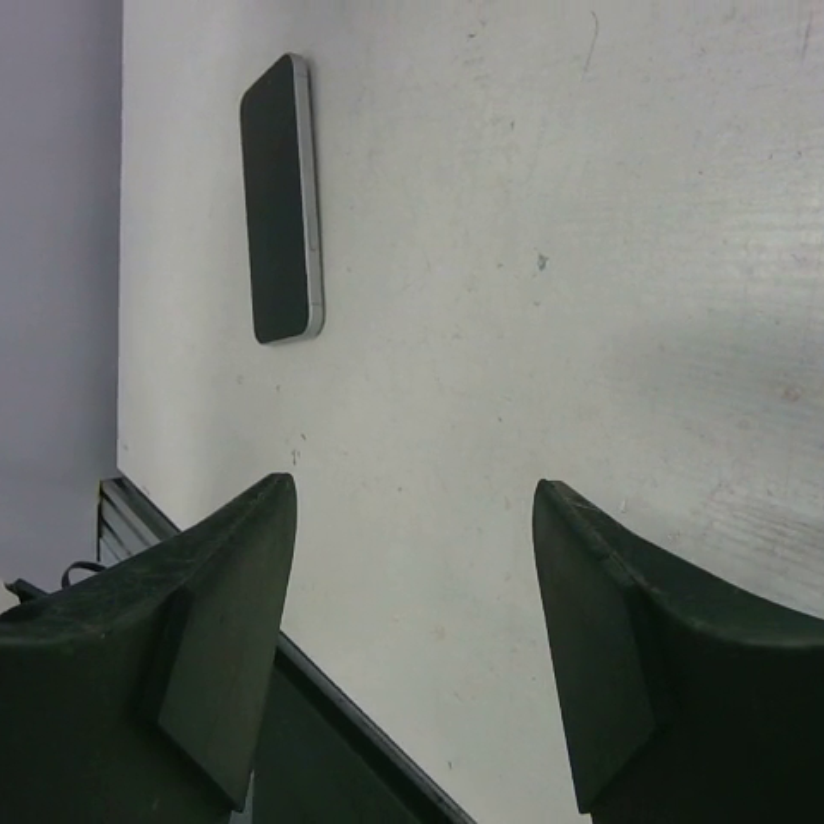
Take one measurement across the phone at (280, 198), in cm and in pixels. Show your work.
Physical size ≈ 14.4 cm
Edges: (272, 67), (289, 339)
Size in pixels = √((289 - 272)² + (339 - 67)²) = 273 px
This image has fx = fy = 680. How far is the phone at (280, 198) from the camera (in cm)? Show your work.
Distance from the camera = focal length · physical size / size in pixels = 680 · 14.4 / 273 = 35.9 cm
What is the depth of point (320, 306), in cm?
34.3
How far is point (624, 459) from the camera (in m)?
0.21
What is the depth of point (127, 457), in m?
0.64
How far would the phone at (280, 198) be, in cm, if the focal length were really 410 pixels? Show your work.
Distance from the camera = focal length · physical size / size in pixels = 410 · 14.4 / 273 = 21.6 cm
